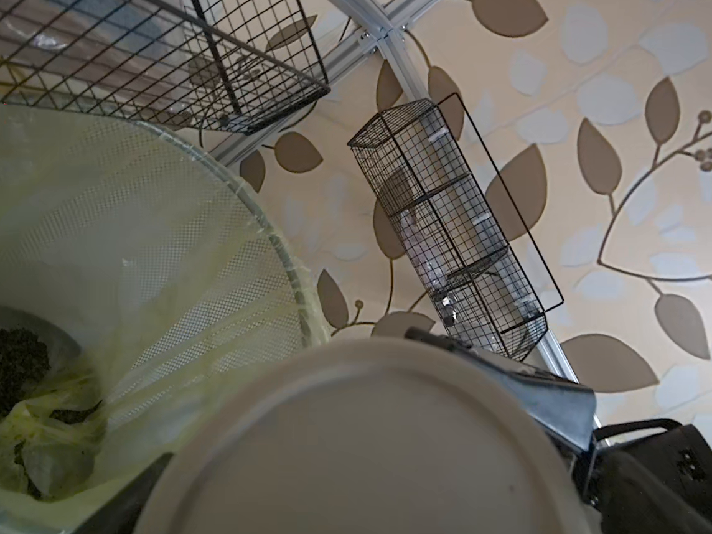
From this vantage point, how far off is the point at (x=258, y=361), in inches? 14.6 inches.
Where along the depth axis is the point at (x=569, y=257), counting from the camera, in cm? 62.4 centimeters.
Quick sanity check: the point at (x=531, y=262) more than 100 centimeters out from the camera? No.
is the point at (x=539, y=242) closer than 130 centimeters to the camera Yes.
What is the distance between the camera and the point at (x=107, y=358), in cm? 45.2 centimeters.
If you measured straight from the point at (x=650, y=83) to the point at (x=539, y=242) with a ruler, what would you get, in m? 0.259 meters.
